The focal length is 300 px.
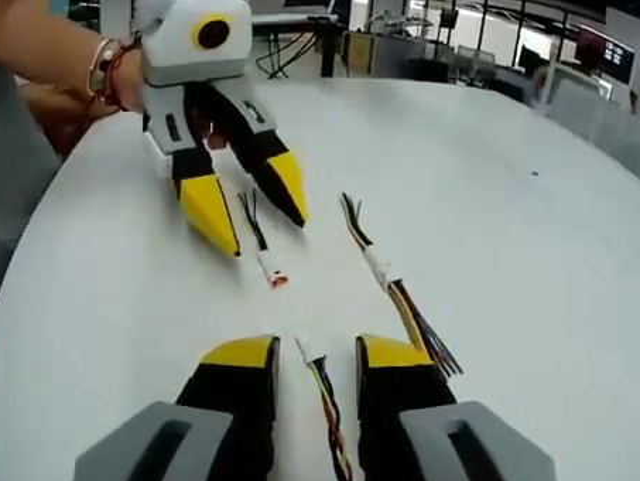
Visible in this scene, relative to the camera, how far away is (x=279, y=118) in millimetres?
390

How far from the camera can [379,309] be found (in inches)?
6.55

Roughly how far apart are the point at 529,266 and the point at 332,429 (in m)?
0.190

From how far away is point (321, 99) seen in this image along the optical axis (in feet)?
1.576

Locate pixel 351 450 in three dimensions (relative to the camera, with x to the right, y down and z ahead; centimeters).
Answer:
(1.4, 9.2, 10.6)

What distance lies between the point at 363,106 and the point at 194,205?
40.2cm

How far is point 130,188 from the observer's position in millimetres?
237

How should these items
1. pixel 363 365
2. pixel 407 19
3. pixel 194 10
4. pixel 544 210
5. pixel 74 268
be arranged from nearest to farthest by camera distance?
pixel 363 365, pixel 194 10, pixel 74 268, pixel 544 210, pixel 407 19

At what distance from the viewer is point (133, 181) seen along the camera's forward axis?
0.246 m

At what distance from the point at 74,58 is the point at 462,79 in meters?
5.322

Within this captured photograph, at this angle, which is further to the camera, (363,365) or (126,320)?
(126,320)

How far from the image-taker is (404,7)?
4845mm

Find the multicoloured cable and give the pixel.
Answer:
(393, 287)

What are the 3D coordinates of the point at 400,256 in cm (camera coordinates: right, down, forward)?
(5.5, 1.2, 20.0)

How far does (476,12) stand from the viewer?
3979 mm

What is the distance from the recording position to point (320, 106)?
44.7 centimetres

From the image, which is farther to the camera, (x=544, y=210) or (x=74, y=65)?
(x=544, y=210)

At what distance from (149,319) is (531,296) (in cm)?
24.8
